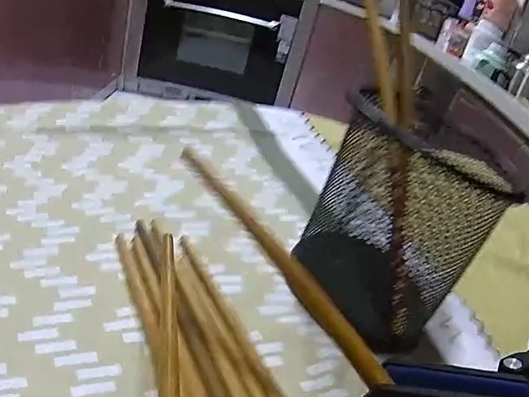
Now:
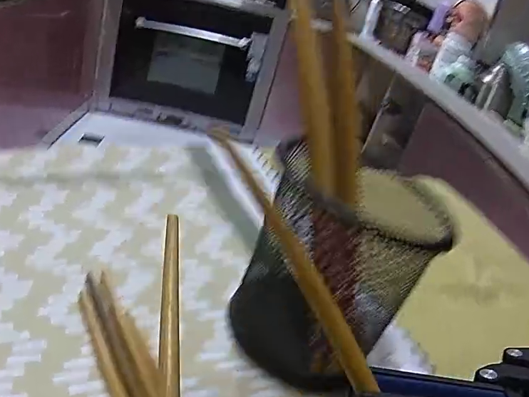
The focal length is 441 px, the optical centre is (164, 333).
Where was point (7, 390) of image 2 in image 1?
[52, 338]
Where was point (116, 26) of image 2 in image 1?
[144, 5]
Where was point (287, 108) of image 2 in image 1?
[319, 89]
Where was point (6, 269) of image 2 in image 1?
[49, 214]
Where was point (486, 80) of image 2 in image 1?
[518, 67]
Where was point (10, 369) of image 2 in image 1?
[56, 315]
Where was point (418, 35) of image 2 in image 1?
[449, 21]
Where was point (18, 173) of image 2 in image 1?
[60, 124]
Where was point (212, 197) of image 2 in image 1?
[263, 156]
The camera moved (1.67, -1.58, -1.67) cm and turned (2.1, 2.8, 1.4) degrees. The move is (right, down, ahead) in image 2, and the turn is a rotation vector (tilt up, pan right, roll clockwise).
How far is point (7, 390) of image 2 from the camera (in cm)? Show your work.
In image 1: (52, 338)
Lens distortion: too large to triangulate
Depth ≈ 18.2 cm
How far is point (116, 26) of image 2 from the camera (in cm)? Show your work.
In image 1: (144, 5)
Lens distortion: too large to triangulate
Depth ≈ 183.0 cm
